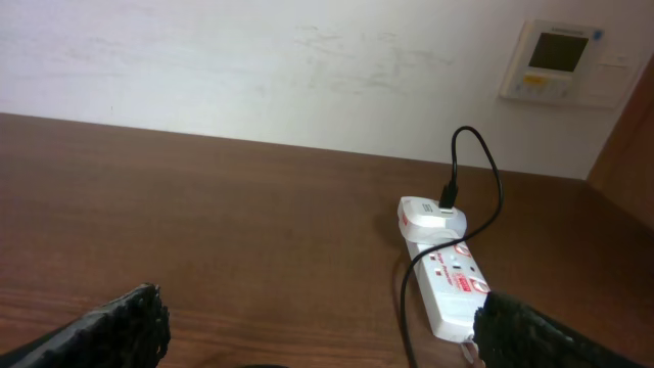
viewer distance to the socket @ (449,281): 32.0 centimeters.
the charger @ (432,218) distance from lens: 36.1 centimeters.
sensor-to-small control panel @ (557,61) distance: 55.9 centimeters.
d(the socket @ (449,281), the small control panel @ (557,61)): 47.4 centimeters.
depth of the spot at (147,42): 54.1 centimeters.
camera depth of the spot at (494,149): 64.0 centimeters.
